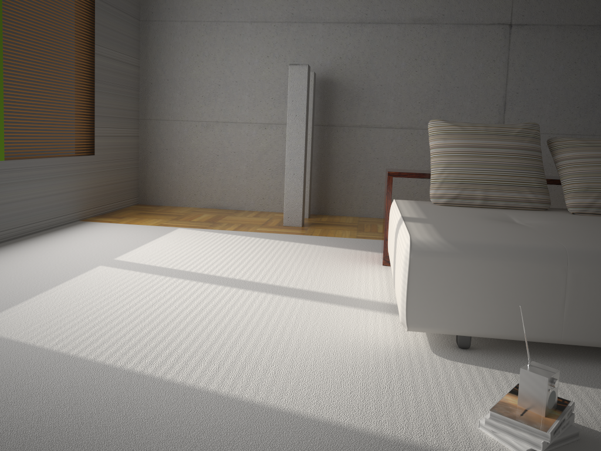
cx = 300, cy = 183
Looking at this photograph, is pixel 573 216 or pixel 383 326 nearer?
pixel 383 326

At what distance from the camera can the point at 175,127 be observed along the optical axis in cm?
654

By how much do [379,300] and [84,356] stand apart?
165 centimetres

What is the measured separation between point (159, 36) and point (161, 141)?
130cm

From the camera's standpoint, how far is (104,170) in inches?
228

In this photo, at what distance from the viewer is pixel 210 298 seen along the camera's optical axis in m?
3.00

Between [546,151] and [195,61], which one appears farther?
[195,61]

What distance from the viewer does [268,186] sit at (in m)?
6.44

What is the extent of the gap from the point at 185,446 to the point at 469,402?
3.38 ft

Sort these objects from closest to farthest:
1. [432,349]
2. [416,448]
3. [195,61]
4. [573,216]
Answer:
[416,448], [432,349], [573,216], [195,61]

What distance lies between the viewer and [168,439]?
161 centimetres

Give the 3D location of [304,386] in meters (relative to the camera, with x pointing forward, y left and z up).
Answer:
(1.99, -0.01, -0.78)

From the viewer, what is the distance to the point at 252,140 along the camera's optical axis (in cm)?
642

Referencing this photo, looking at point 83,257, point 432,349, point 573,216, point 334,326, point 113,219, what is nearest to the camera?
point 432,349

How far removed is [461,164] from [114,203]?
4134 millimetres

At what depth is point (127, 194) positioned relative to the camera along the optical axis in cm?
637

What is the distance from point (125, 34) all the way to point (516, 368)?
217 inches

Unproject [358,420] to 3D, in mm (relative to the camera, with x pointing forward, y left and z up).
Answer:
(1767, -197, -804)

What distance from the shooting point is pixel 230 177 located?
6496 millimetres

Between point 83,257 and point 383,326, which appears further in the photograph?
point 83,257

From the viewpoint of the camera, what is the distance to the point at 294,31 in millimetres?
6240

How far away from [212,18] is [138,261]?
3.64 metres

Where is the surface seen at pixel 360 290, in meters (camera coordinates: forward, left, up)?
(3.27, -0.38, -0.67)
